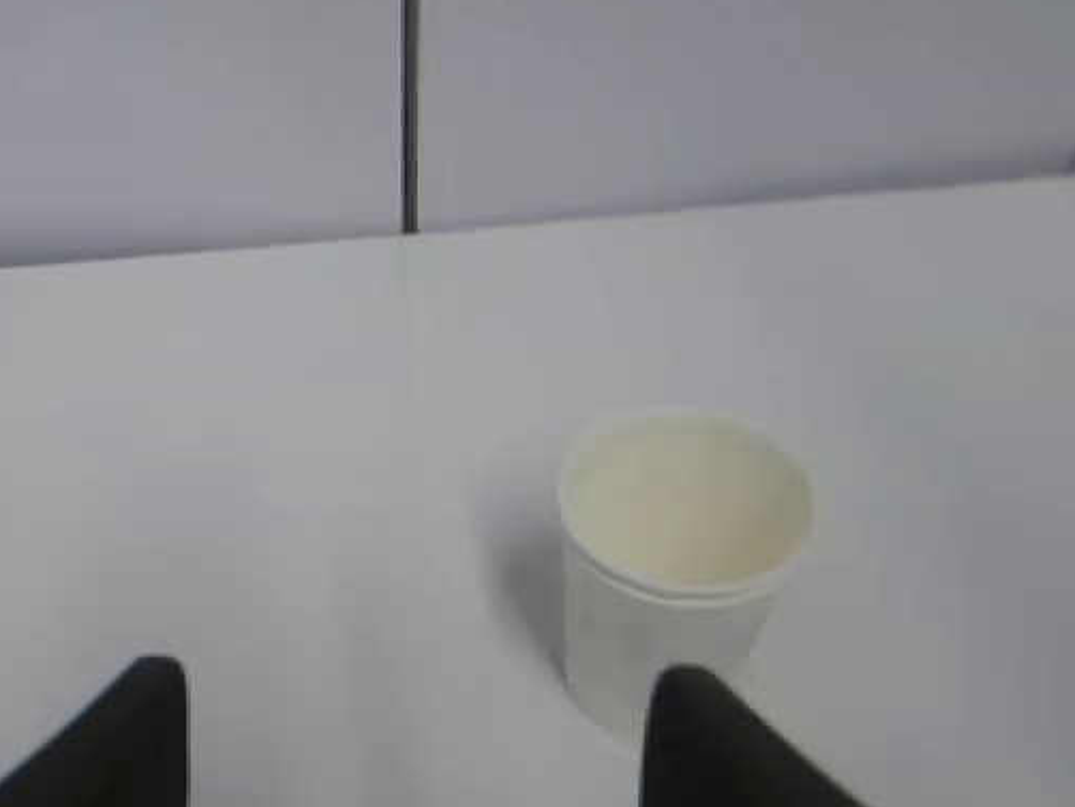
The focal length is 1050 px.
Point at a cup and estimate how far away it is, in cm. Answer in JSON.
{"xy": [686, 510], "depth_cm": 30.0}
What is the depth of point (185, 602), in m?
0.358
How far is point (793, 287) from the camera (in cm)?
49.9
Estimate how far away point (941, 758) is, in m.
0.306
